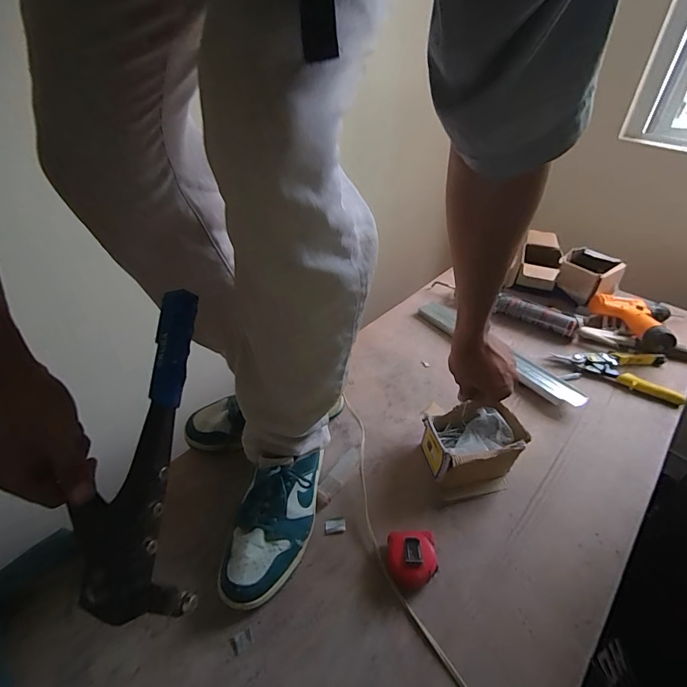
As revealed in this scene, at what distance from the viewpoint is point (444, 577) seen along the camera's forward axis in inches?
21.60

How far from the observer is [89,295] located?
0.41m

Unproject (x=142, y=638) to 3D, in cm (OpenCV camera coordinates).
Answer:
(-24.6, 36.0, 49.5)

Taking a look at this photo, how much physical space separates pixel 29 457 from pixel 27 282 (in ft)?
0.50

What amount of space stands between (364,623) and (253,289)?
431 mm

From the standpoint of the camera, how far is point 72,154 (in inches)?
14.24

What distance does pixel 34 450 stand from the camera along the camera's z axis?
1.038ft

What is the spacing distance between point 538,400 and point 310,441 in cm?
48.4

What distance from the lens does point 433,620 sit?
20.21 inches

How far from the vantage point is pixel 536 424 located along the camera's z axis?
2.466 feet

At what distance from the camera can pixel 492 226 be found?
355 millimetres

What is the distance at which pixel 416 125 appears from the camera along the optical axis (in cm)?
125.4

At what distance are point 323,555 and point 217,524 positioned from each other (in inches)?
6.41

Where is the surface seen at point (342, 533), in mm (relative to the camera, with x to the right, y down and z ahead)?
(-2, 277, 590)

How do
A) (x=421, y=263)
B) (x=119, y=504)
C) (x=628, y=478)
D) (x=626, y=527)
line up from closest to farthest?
(x=119, y=504)
(x=626, y=527)
(x=628, y=478)
(x=421, y=263)

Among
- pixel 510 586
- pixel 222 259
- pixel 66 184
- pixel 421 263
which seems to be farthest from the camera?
pixel 421 263

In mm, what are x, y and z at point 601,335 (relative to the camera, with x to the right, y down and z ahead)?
(592, -19, 920)

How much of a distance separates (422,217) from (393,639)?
45.43 inches

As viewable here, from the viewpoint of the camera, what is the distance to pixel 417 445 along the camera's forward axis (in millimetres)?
704

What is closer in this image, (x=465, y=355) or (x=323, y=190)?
(x=323, y=190)

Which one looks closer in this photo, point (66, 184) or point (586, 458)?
point (66, 184)

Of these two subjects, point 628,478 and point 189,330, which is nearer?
point 189,330

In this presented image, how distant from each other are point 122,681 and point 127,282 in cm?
45.8
